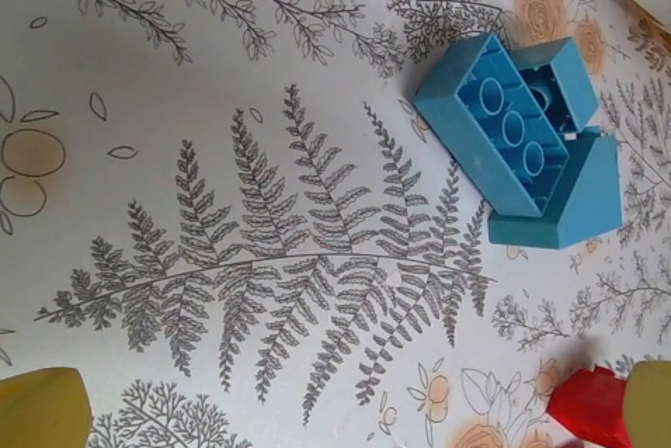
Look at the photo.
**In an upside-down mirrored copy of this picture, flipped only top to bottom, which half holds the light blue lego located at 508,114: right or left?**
right

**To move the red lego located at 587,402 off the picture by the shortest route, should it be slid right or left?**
right

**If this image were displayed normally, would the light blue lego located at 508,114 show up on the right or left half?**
right

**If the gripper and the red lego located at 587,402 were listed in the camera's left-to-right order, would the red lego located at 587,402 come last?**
yes

